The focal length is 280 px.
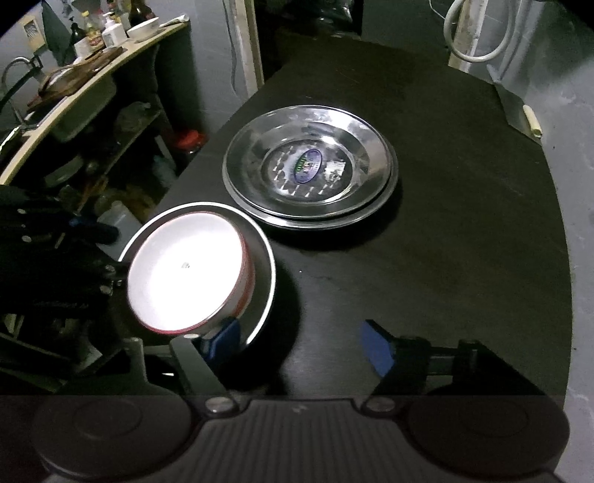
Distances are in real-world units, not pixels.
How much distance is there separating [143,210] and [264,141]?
1.053 m

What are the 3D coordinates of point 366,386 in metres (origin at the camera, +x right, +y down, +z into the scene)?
(0.050, 0.098, 0.188)

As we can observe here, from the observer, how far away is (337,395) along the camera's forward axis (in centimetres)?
18.6

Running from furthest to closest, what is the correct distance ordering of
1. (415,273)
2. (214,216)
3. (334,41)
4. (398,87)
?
(334,41) → (398,87) → (415,273) → (214,216)

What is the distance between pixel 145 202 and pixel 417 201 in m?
1.168

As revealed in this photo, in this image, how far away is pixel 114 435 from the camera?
37 millimetres

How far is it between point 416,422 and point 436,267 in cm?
20.8

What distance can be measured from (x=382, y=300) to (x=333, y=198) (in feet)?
0.334

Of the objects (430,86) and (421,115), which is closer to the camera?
(421,115)

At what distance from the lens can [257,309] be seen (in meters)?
0.162

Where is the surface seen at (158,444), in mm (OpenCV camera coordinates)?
(-27, 36, 38)

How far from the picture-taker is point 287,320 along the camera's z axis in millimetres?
213

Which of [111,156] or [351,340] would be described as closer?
[351,340]

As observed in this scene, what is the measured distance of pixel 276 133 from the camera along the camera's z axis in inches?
11.06

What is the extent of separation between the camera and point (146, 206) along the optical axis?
1.082m

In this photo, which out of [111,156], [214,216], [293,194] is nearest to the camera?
[214,216]

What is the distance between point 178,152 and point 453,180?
4.153 ft

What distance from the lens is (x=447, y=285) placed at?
0.220 meters

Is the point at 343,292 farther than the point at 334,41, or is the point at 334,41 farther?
the point at 334,41

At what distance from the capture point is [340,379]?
0.191m

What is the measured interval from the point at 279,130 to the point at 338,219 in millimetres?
138

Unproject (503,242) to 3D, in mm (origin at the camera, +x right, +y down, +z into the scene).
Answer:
(219, -16, 237)

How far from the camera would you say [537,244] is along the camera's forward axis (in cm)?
23.4
